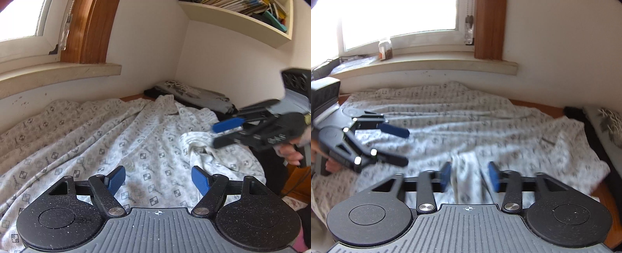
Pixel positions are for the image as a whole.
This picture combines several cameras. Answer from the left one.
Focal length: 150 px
Comparing how far the spot at [256, 70] and the white garment seen at [108, 144] are from the camera, the farther is the spot at [256, 70].
When the spot at [166, 54] and the spot at [96, 41] are compared by camera distance, the farther is the spot at [166, 54].
The distance from the camera to the spot at [269, 55] comes out to 552 millimetres.
The depth of the spot at [185, 45] is 737 millimetres.
